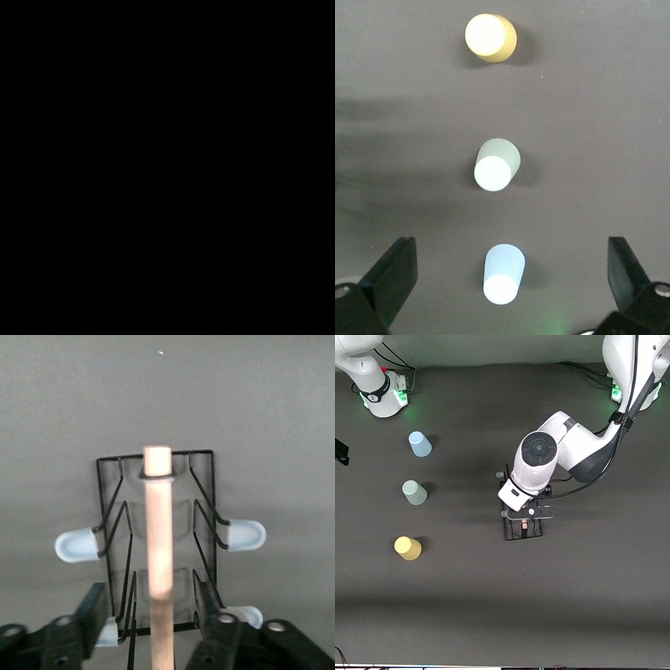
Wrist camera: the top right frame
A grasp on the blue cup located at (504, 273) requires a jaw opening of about 6.6 cm.
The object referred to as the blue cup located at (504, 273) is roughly 10.6 cm long.
